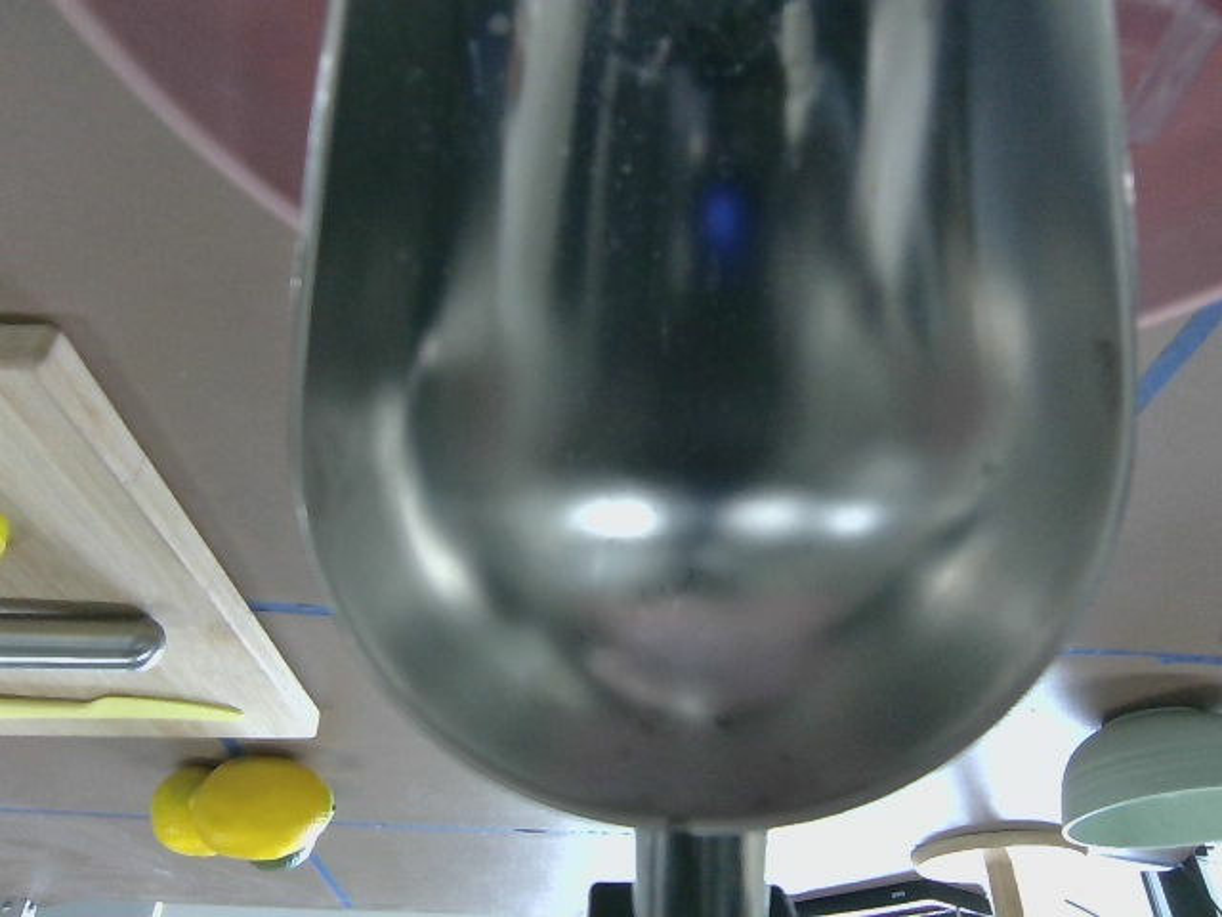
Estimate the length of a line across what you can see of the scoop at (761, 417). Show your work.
Actual size ≈ 9.0 cm
Edges: (300, 417), (1131, 417)
Size in the image = 1131 - 300 = 831 px
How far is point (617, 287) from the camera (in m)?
0.08
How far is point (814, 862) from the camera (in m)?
0.86
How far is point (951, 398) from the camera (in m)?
0.09
